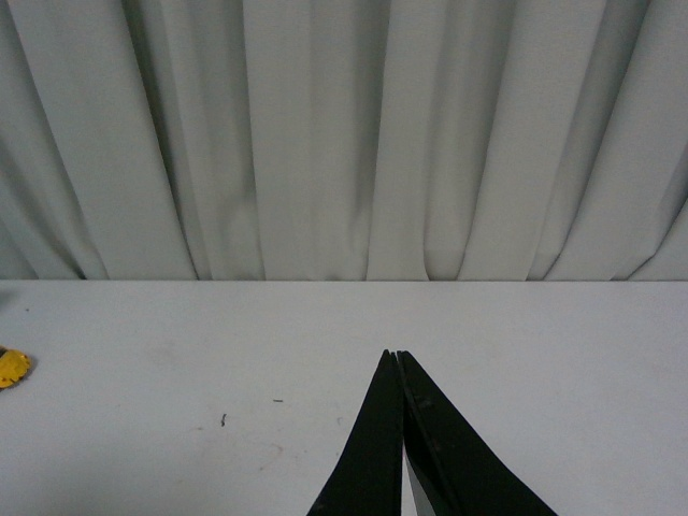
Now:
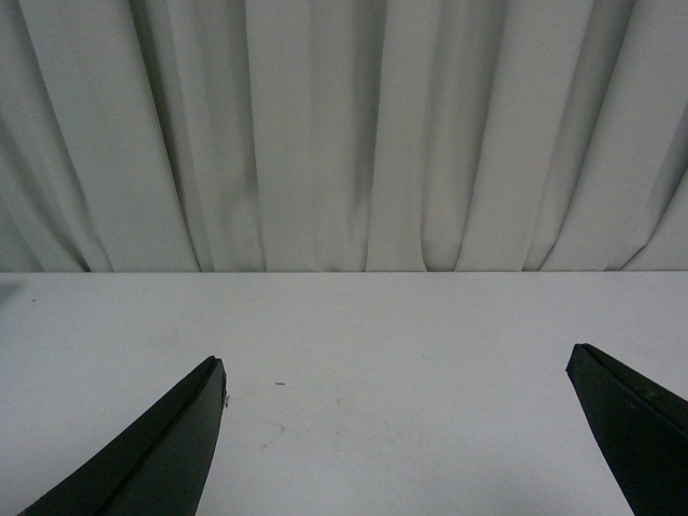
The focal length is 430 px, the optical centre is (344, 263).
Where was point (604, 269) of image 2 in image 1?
[610, 279]
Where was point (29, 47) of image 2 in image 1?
[20, 52]
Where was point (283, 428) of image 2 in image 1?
[280, 448]
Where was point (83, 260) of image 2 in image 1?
[78, 268]
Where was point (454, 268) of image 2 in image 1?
[456, 277]
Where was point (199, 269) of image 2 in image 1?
[196, 277]
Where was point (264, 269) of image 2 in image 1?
[263, 277]
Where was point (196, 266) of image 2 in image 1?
[193, 274]
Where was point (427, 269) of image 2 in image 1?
[429, 278]
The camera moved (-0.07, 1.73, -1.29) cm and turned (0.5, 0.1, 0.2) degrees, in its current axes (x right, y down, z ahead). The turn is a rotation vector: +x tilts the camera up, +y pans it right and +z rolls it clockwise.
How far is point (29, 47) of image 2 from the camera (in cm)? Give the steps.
Same point in image 1: (20, 52)
Lens distortion: small
Corrected for the turn = (20, 52) rotated by (-0.5, -0.1, -0.2) degrees = (19, 57)
Shift in x = 19 - 29 = -10 px
Pixels from centre = 19 - 344 = -325 px
Depth = (focal length * move right - pixels from centre * move ahead) / shift = (430 * (-0.07) - (-325) * (-1.29)) / (-10) = (-30.1 - 419.25) / (-10) = -449.35 / (-10) = 44.9 cm
